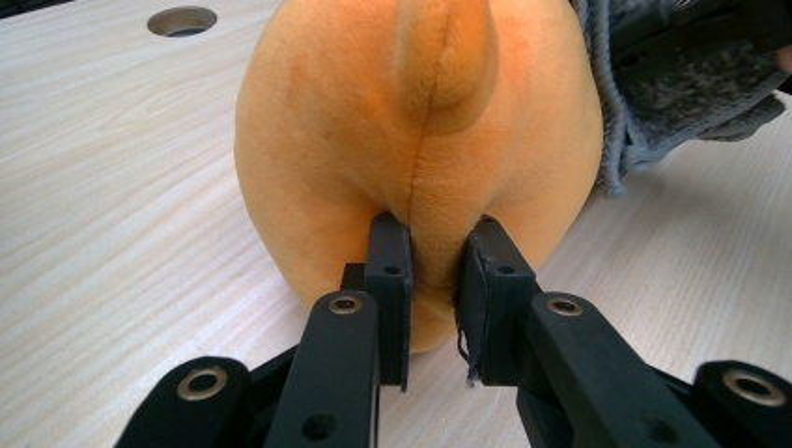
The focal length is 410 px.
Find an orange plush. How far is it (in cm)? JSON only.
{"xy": [419, 105], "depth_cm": 7.4}
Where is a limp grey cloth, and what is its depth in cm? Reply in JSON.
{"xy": [705, 99], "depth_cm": 15.3}
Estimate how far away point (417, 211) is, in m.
0.085
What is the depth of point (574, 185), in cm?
10.3
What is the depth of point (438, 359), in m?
0.153
